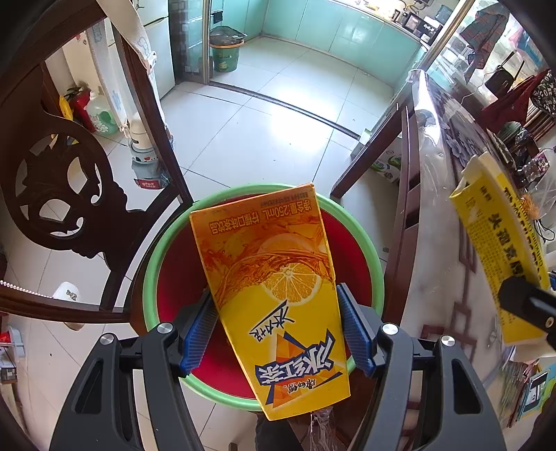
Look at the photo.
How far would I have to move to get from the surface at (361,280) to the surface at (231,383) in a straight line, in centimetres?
Looks like 18.3 centimetres.
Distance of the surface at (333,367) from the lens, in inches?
The camera is 3.8 inches from the surface at (333,367).
